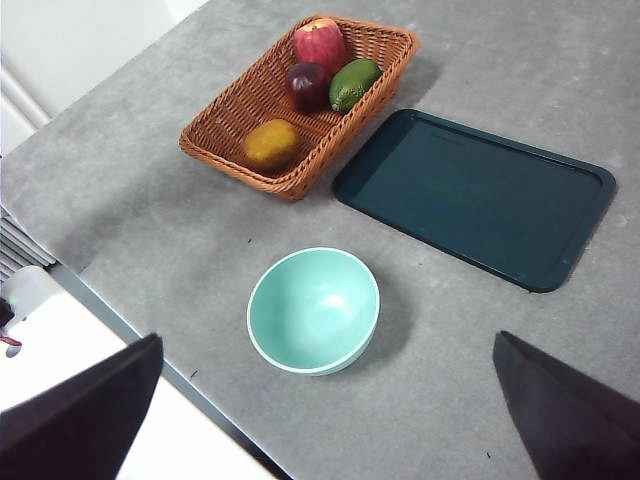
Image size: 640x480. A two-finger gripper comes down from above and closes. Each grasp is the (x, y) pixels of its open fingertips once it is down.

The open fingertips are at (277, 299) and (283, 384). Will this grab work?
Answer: No

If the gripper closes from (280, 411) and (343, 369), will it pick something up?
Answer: No

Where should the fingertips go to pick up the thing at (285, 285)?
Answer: [[251, 355], [318, 318]]

